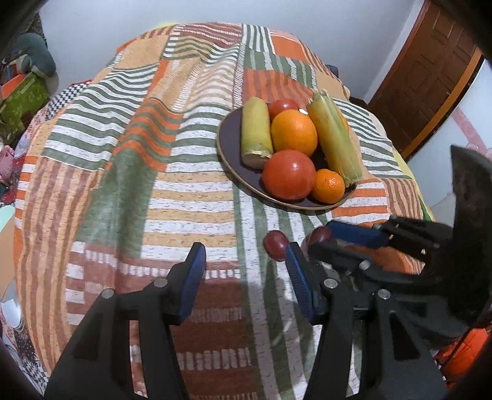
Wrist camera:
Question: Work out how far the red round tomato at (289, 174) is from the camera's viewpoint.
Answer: 16.1 cm

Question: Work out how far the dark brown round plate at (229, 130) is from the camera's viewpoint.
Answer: 22.4 cm

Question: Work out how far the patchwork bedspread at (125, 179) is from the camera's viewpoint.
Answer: 14.5 cm

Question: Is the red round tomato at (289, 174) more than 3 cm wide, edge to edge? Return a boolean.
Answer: True

